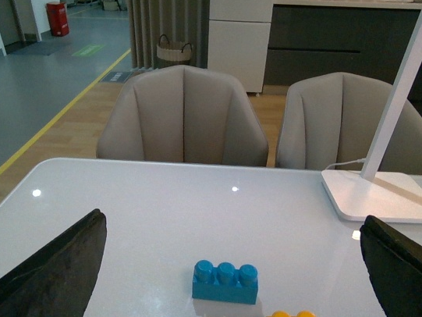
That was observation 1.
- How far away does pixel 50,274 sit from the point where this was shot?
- 2.7 inches
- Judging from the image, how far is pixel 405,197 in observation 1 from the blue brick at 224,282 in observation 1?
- 19.4 inches
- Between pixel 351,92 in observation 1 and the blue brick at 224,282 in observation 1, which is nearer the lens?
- the blue brick at 224,282 in observation 1
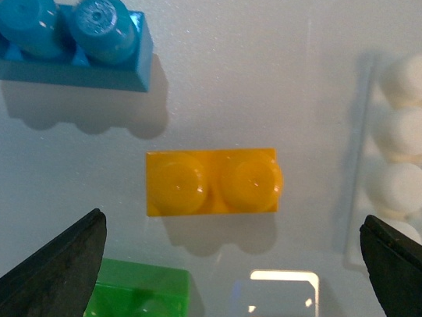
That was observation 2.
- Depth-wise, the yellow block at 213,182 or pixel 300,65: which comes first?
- the yellow block at 213,182
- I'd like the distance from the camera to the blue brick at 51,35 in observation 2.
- 5.3 inches
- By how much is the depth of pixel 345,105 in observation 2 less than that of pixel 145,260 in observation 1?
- 13.2 inches
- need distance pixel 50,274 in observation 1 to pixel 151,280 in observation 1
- 18.4 inches
